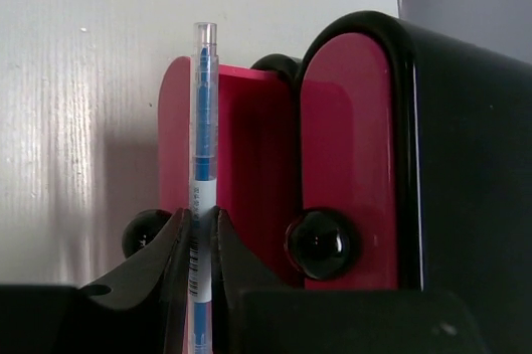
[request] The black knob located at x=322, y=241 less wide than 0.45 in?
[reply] nope
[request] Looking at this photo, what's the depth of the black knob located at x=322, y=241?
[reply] approximately 6.1 in
